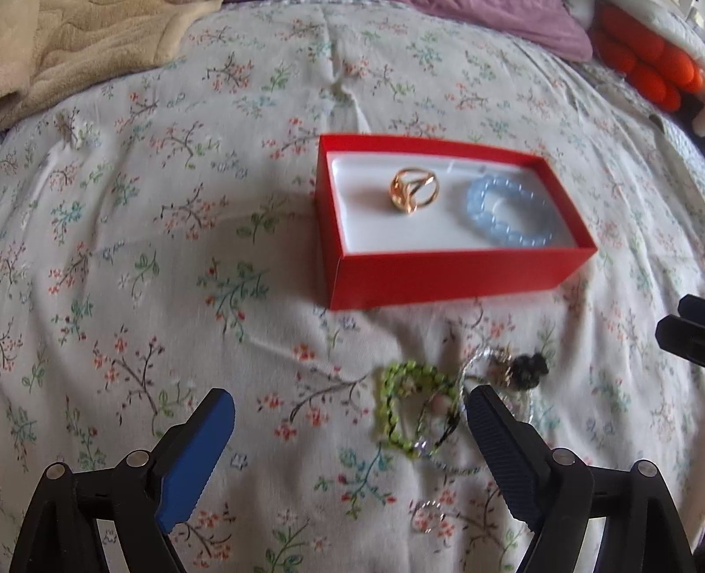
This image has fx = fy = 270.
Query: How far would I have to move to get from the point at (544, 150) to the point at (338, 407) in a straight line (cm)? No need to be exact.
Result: about 34cm
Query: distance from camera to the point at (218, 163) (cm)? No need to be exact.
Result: about 23cm
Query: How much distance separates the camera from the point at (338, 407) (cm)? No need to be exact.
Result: about 17cm
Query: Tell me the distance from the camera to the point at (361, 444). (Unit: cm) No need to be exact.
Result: about 16cm
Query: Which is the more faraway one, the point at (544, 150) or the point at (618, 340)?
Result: the point at (544, 150)
